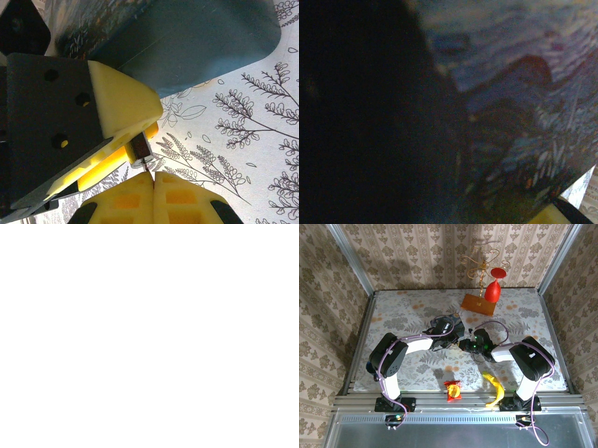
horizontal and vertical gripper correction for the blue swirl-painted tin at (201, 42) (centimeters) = right 2, up 7
